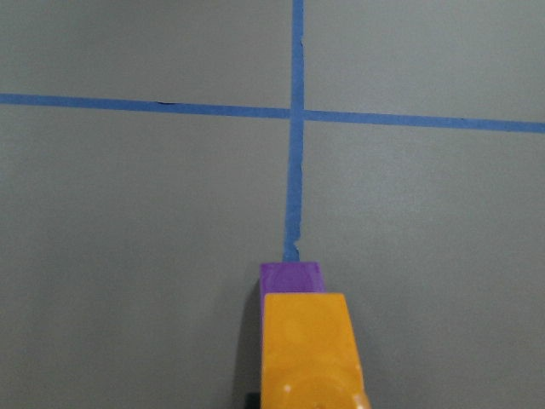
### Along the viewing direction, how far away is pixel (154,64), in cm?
30.9 cm.

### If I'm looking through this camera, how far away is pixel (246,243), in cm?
23.2 cm.

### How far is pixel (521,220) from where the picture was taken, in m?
0.244 m.

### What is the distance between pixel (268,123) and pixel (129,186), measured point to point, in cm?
10.3 cm.

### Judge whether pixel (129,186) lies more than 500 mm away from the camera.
No.

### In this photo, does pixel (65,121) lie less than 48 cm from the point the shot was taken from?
Yes.

